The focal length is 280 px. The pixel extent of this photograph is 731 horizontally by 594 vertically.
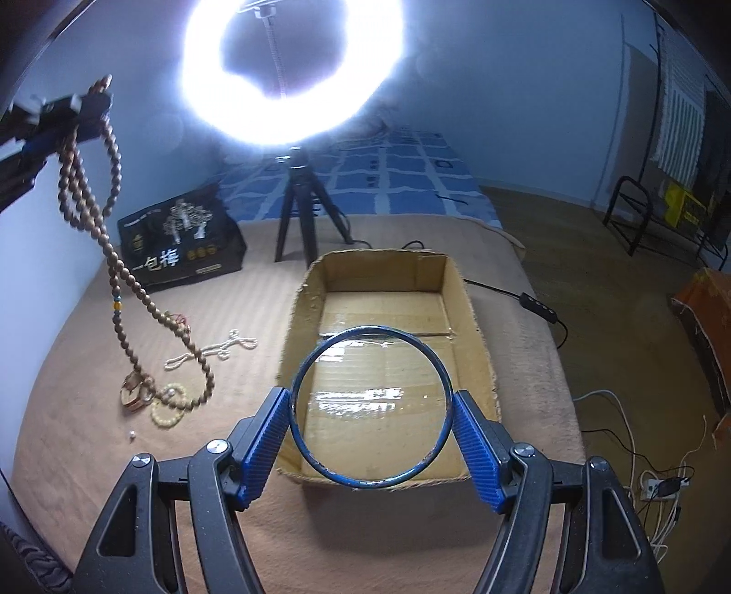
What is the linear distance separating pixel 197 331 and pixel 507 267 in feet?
1.614

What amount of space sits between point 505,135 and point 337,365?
1.630m

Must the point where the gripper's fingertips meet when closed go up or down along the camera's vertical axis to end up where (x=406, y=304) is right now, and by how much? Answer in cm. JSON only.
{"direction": "up", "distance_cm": 5.3}

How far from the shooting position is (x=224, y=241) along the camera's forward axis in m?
0.393

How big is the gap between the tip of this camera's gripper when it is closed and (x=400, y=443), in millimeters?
137

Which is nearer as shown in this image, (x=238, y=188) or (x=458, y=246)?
(x=458, y=246)

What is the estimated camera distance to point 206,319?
1.192ft

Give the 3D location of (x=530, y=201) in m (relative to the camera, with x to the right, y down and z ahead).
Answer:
(0.952, -0.680, 1.351)

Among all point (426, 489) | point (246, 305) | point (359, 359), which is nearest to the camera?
point (426, 489)

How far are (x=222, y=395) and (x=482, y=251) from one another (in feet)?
1.471

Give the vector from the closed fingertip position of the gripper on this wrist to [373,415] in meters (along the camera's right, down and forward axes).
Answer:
(0.004, 0.058, 0.130)

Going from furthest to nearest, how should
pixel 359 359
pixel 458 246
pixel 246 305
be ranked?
pixel 458 246 > pixel 246 305 > pixel 359 359

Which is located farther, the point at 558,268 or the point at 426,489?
the point at 558,268

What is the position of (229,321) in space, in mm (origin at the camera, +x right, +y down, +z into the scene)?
(-194, 6, 359)

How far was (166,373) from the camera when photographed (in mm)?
300

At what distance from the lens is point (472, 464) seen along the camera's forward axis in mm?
84

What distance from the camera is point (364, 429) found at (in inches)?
9.83

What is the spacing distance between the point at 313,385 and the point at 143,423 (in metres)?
0.235

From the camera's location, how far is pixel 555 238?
1.089 m

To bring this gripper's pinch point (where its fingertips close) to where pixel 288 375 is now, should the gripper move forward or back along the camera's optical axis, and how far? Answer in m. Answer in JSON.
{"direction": "forward", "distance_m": 0.110}

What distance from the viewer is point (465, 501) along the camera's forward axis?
202mm

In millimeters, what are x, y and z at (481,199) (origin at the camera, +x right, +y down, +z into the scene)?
(280, -290, 610)

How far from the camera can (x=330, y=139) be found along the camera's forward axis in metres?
0.915

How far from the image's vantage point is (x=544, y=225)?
116.4 cm

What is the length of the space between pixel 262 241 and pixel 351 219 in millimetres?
176

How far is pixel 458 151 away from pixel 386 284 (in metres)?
1.404

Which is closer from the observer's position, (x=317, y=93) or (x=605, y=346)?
(x=317, y=93)
